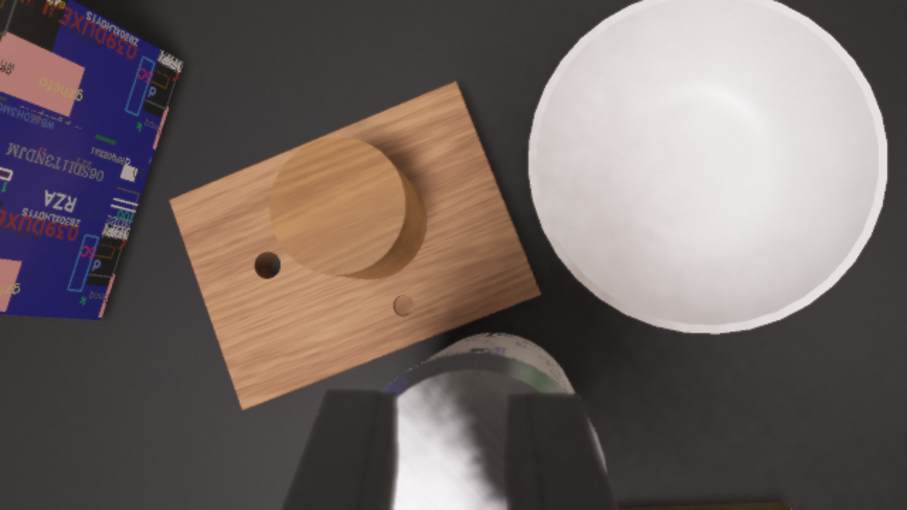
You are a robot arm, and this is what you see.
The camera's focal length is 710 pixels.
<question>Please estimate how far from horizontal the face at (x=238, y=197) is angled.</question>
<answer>~0°</answer>
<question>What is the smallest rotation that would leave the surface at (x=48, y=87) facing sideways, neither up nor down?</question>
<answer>~14°</answer>
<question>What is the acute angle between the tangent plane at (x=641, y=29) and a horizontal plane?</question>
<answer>~57°</answer>
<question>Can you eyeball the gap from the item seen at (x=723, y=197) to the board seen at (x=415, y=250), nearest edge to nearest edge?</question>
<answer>~1.5 centimetres</answer>
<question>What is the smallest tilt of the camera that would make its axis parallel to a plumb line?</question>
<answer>~7°</answer>
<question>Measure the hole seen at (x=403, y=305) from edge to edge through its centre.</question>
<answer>~0.9 centimetres</answer>
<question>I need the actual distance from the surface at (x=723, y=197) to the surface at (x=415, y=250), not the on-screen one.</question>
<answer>~12.7 centimetres</answer>
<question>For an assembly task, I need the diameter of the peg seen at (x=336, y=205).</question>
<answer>~4.6 centimetres</answer>
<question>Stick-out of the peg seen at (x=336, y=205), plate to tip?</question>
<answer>~5.1 centimetres</answer>
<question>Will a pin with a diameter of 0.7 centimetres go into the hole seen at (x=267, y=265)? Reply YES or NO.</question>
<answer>YES</answer>
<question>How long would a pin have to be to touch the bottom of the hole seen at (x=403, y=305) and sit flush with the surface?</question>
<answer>~0.5 centimetres</answer>
